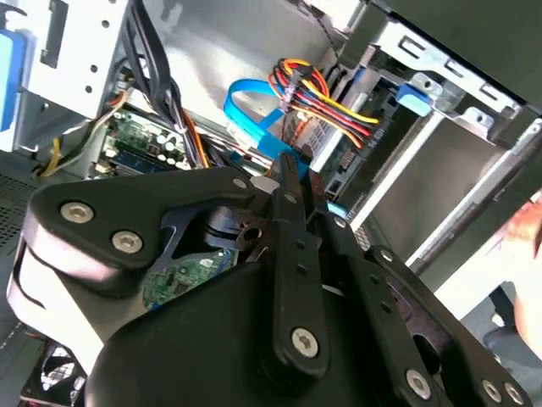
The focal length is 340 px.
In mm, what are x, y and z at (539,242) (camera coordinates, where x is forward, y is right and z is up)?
(363, 296, -46)

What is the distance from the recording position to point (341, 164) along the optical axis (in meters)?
0.191

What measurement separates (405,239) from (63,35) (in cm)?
24.3

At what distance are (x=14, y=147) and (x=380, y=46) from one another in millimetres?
186

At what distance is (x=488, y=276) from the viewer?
1.459 feet

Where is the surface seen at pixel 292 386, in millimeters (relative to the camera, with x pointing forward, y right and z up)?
(61, 4, -34)

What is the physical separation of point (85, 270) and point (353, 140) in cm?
14.1

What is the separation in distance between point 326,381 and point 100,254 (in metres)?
0.052

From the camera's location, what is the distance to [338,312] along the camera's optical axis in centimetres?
8.8

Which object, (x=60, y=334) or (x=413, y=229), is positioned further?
(x=413, y=229)

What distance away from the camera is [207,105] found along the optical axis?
1.055ft

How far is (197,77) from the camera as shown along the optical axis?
12.15 inches

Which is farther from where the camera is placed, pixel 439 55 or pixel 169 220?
pixel 439 55

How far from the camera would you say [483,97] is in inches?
6.12

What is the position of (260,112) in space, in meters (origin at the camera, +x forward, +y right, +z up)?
(0.324, -0.009, 0.085)

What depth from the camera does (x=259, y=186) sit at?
130 mm

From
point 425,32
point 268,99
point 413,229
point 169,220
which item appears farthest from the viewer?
point 268,99

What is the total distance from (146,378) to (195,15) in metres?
0.299

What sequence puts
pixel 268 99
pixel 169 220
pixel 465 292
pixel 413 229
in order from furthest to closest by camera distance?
pixel 465 292
pixel 268 99
pixel 413 229
pixel 169 220

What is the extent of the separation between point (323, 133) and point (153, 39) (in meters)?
0.110

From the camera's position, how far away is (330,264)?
110mm

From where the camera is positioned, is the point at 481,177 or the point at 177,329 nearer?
the point at 177,329

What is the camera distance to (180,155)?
1.046 ft
